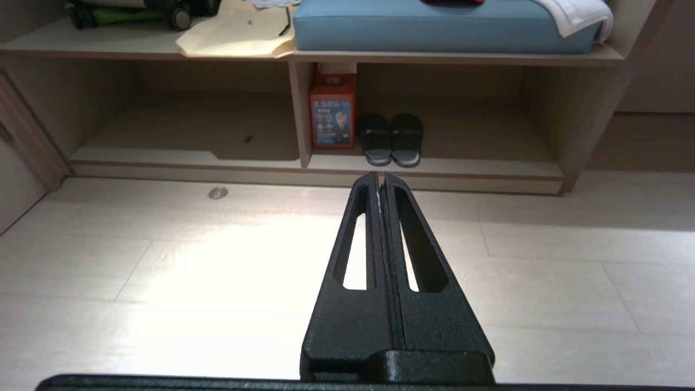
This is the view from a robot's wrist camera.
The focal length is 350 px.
How far is the surface at (516, 223) to the surface at (544, 335) (meters)?
0.343 metres.
Find the distance between the surface at (613, 40) and the surface at (584, 234). In meters, please.
0.505 metres.
From the camera's point of view, is the surface at (290, 152) more than 0.7 metres away? Return a boolean.
True
What's the depth of the surface at (516, 223) in this frame (meters)?
1.021 metres.
How far back from the lens is the surface at (544, 335) (meters)?
0.774 metres.
Along the viewing direction, how far away is the surface at (28, 80) (meters)?
1.010 metres.
Estimate depth: the surface at (584, 234). In meters, please.
0.986 metres.
